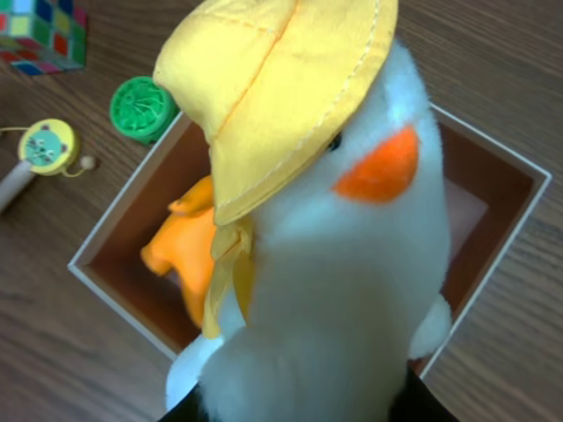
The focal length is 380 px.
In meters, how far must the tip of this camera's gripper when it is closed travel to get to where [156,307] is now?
0.167

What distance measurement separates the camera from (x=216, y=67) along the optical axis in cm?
8.8

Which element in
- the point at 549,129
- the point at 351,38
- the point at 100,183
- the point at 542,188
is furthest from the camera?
the point at 100,183

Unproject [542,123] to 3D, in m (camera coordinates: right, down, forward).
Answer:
(0.197, -0.066, 0.272)

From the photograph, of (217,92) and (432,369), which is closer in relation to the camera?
(217,92)

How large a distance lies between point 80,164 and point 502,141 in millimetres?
348

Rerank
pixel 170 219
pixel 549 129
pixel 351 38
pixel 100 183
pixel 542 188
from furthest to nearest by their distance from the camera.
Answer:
1. pixel 100 183
2. pixel 549 129
3. pixel 170 219
4. pixel 542 188
5. pixel 351 38

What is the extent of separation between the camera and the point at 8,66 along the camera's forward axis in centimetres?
37.9

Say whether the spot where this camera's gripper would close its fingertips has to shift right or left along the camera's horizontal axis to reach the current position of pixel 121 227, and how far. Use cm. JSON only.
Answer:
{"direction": "left", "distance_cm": 10.3}

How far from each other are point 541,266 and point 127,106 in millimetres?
341

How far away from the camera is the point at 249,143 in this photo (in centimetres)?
8.4

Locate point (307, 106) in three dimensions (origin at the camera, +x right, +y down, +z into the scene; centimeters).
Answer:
(0.6, -2.2, 8.0)

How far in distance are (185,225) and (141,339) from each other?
12.6cm

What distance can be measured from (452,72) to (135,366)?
34.2cm

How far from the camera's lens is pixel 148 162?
0.233m

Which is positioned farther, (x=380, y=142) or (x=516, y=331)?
(x=516, y=331)

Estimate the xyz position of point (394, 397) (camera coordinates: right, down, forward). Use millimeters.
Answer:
(18, 30, 59)

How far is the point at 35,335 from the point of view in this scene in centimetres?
32.8

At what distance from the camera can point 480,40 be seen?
0.292 m

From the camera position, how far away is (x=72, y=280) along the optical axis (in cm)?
33.0

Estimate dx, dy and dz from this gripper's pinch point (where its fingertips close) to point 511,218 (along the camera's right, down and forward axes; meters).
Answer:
(0.120, -0.030, 0.105)

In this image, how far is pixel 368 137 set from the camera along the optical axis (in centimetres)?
8.3

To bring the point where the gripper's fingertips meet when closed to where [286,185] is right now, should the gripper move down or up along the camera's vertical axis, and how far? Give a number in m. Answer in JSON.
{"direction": "up", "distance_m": 0.040}

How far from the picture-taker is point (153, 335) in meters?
0.211

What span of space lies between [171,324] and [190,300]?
0.067 feet

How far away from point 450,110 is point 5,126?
1.299 feet
